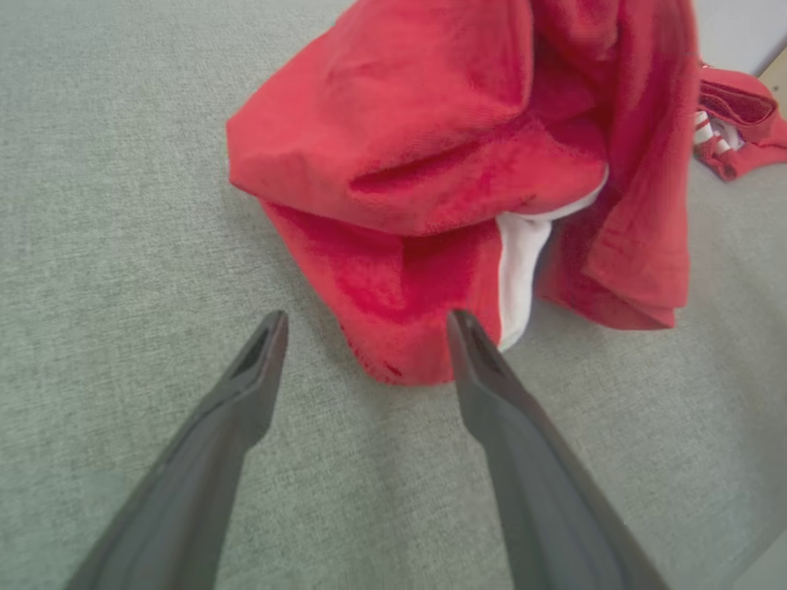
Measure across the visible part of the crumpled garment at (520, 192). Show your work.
Physical size: about 13.1 cm
Endpoints: (247, 192), (685, 192)
Size in pixels = 685 - 247 = 438 px
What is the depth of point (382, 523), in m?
0.123
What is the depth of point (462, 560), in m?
0.126
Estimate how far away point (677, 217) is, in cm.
11.4
